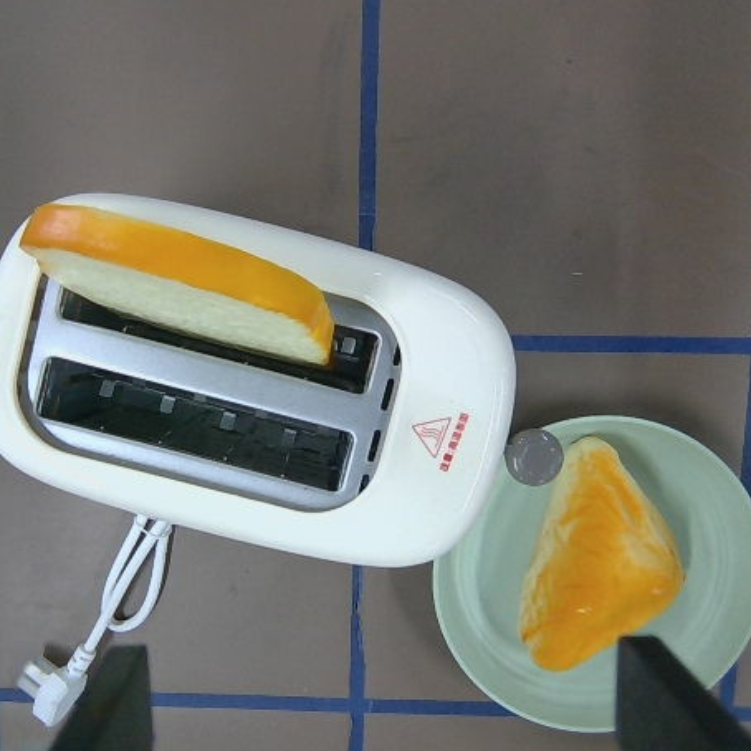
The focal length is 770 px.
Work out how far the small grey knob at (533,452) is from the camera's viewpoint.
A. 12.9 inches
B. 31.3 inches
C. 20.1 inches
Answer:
A. 12.9 inches
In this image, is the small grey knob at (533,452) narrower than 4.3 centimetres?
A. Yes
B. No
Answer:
A. Yes
